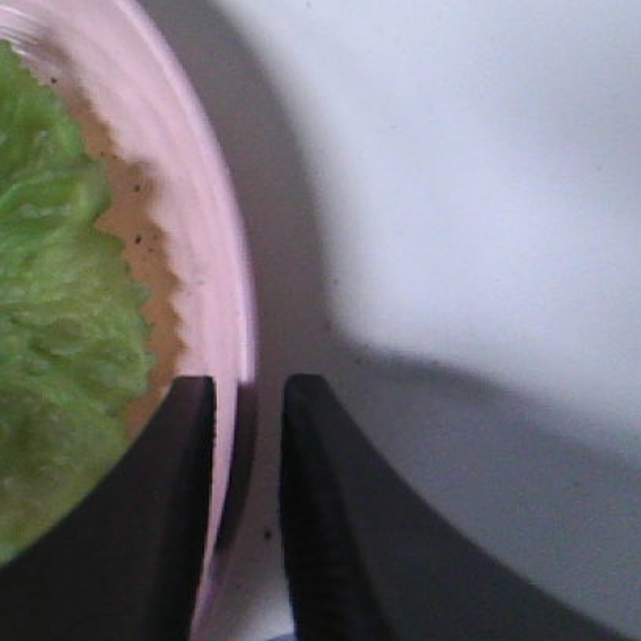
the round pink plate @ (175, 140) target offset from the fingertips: 1 cm to the left, 3 cm up and 5 cm forward
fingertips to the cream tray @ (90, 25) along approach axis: 7 cm
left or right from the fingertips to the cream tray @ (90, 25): left
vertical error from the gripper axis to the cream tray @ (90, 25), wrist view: 5 cm up
